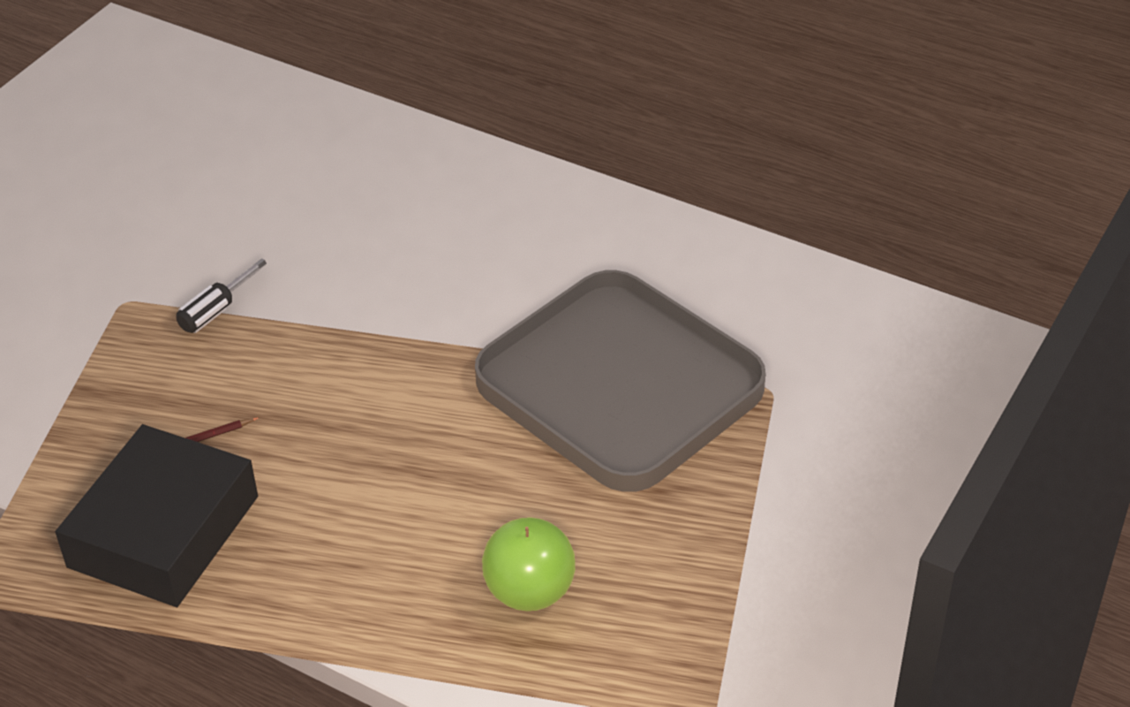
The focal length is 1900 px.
Ranking the screwdriver located at (x=212, y=301) and the spot at (x=410, y=62) by depth, the farther comes out as the spot at (x=410, y=62).
Ranking the spot at (x=669, y=117) and the spot at (x=626, y=482) by depth, the farther comes out as the spot at (x=669, y=117).
Ranking the spot at (x=197, y=649) and the tray located at (x=620, y=379) by depth, the farther comes out as the spot at (x=197, y=649).
